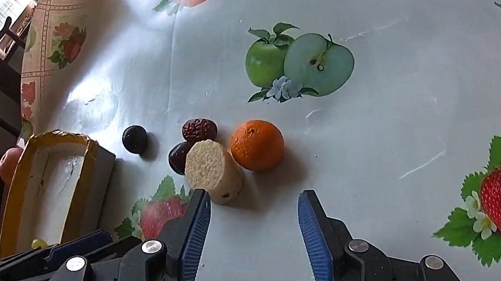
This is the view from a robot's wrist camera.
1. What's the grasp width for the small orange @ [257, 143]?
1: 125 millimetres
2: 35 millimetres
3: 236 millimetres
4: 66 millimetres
2
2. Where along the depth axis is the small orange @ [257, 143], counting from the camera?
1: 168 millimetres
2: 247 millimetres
1
